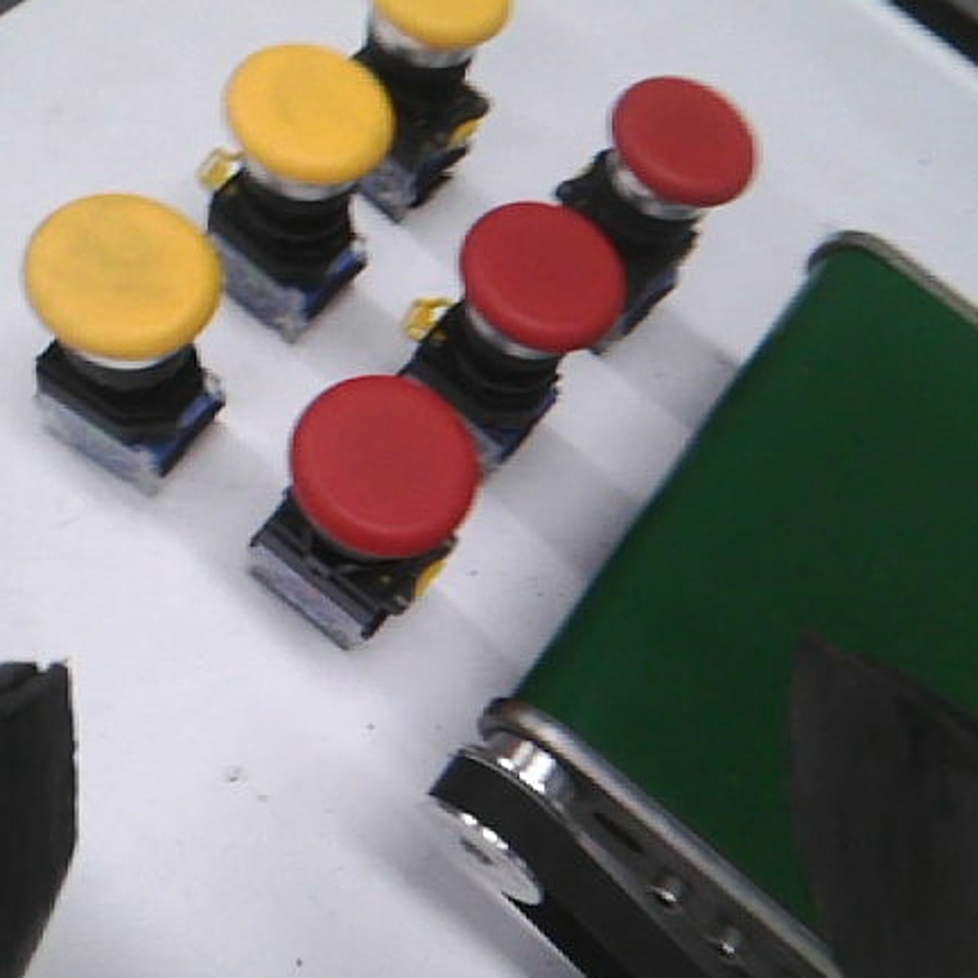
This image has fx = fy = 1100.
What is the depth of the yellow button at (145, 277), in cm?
21.2
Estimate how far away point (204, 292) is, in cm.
22.5
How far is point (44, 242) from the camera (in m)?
0.222
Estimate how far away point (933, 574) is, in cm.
24.4
